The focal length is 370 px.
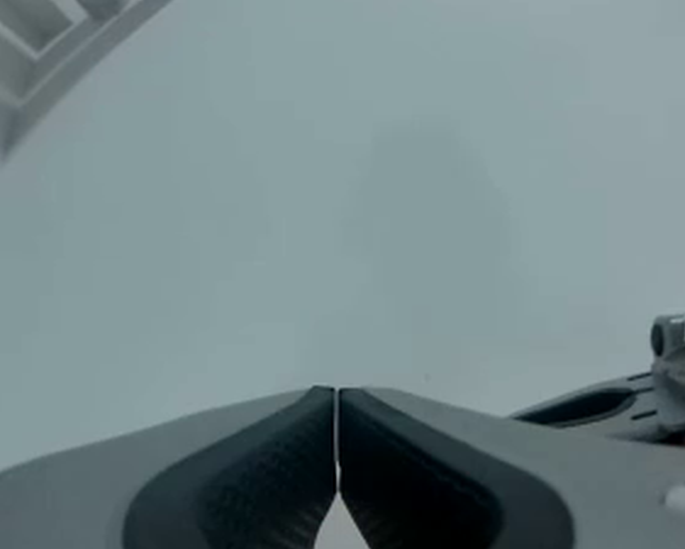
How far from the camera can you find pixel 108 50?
0.752 metres

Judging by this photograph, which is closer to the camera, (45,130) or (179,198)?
(179,198)

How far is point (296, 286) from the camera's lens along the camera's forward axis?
0.599 m

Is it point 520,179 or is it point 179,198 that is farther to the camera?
point 179,198

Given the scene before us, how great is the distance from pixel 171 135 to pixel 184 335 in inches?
15.86

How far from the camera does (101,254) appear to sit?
65.8 centimetres

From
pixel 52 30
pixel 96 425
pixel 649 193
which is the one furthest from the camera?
pixel 52 30

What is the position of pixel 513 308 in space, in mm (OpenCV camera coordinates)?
(264, 58, 549)

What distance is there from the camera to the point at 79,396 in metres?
0.621

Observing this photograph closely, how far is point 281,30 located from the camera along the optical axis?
682 millimetres

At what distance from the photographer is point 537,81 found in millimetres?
591

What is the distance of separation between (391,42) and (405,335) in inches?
22.11

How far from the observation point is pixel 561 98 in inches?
22.85

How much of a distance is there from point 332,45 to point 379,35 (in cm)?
9.8

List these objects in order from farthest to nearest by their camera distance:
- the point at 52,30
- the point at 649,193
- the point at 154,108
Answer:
the point at 52,30 > the point at 154,108 > the point at 649,193

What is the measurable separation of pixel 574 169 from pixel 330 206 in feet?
1.418

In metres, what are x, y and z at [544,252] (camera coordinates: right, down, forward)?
(0.326, -0.028, 0.552)

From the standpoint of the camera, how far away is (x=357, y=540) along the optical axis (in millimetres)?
534

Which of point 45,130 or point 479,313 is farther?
point 45,130

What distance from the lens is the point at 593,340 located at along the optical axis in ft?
1.716

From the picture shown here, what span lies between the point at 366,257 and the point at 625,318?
0.436 meters

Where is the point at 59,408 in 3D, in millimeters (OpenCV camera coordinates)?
(-556, 286, 622)

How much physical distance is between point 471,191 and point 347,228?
0.217m
